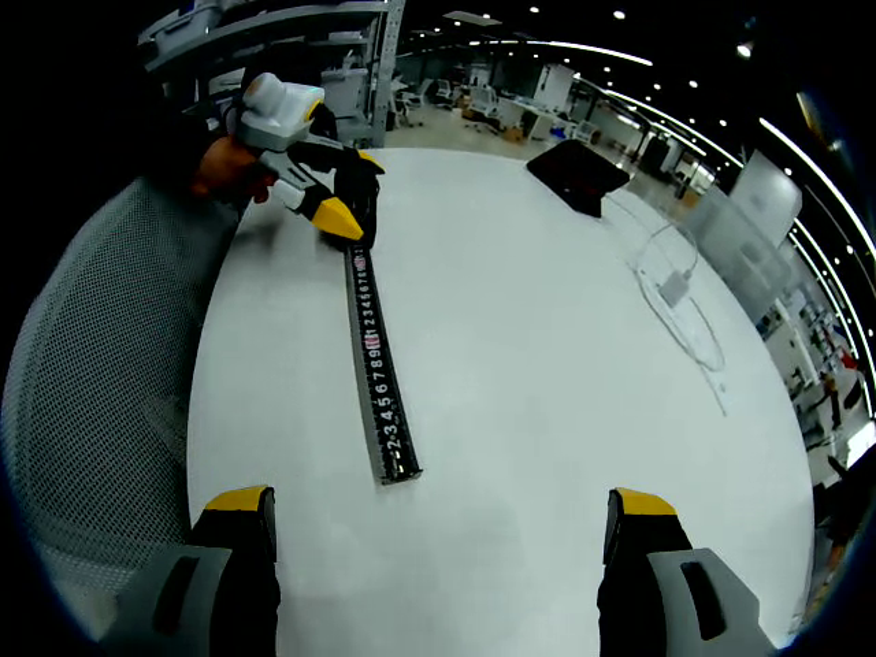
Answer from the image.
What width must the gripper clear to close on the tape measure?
Approximately 27 millimeters.
